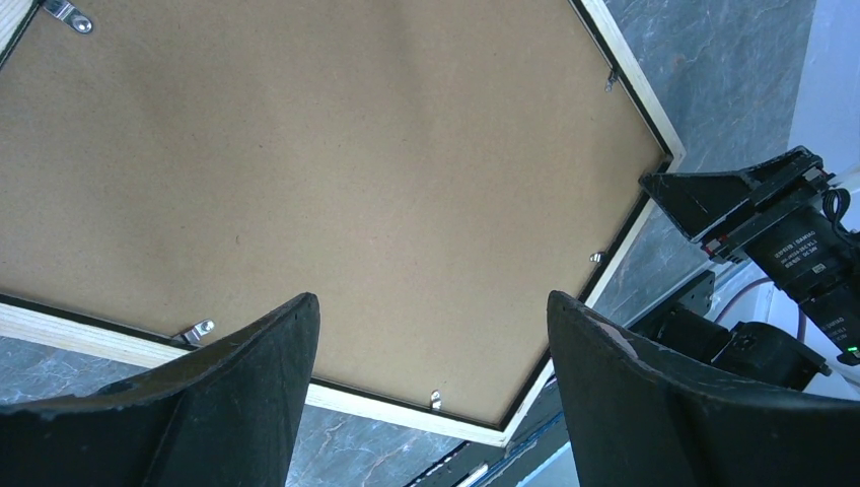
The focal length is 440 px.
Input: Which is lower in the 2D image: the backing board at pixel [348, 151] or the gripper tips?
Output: the gripper tips
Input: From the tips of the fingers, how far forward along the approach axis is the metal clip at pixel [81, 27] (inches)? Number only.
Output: 4.1
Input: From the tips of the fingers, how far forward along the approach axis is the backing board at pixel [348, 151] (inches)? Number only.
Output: 5.0
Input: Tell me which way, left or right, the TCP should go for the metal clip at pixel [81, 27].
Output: left
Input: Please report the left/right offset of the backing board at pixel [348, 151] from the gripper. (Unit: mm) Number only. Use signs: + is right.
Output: -50
